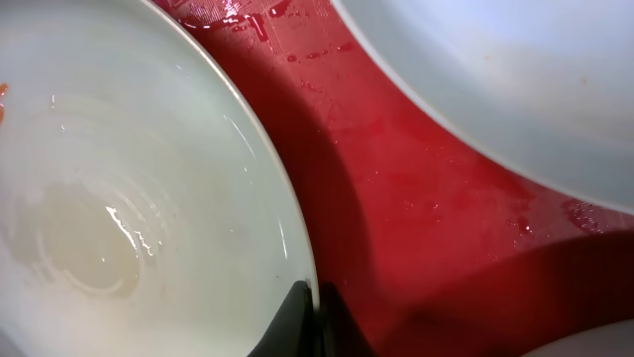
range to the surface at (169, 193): 10.1 centimetres
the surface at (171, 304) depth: 11.3 centimetres
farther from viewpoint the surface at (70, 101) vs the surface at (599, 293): The surface at (70, 101)
